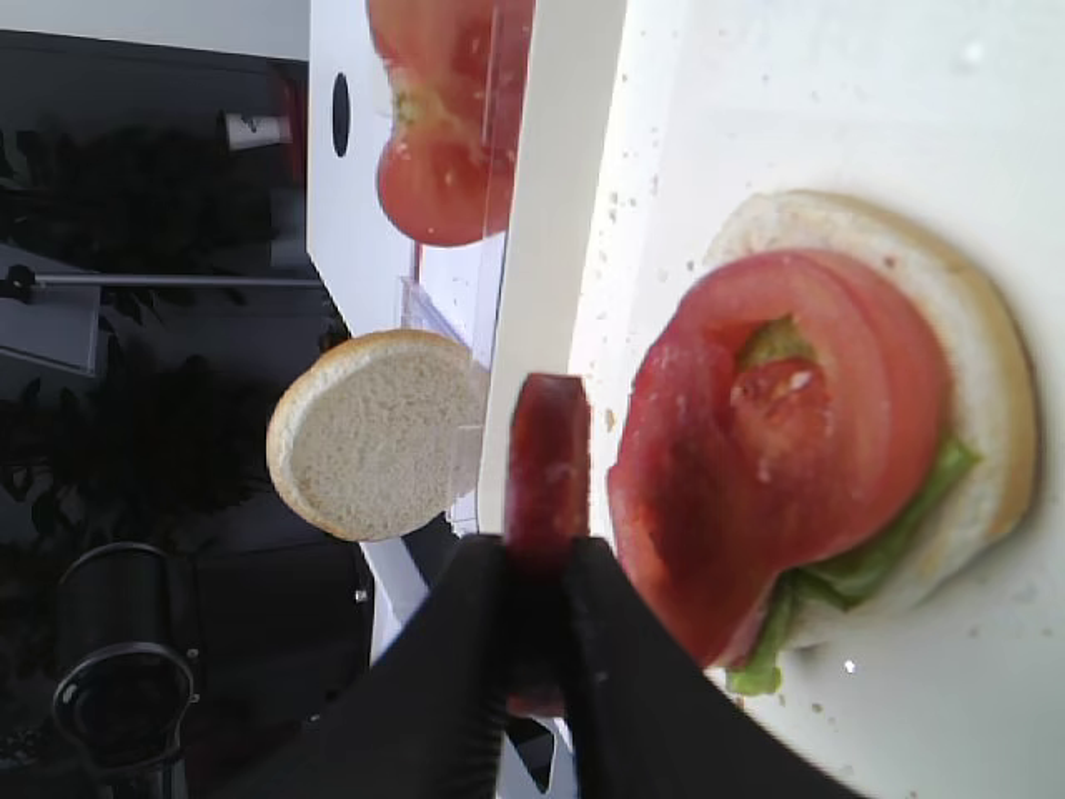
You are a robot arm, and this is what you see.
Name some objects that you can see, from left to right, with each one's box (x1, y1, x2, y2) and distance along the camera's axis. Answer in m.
1. black cylinder: [53, 544, 193, 774]; 0.396 m
2. bread bun: [266, 330, 488, 541]; 0.300 m
3. red tomato: [368, 0, 534, 246]; 0.252 m
4. white cutting board: [571, 0, 1065, 799]; 0.136 m
5. red tomato: [607, 251, 949, 666]; 0.149 m
6. bread bun: [704, 191, 1037, 646]; 0.119 m
7. green lettuce leaf: [726, 436, 978, 696]; 0.135 m

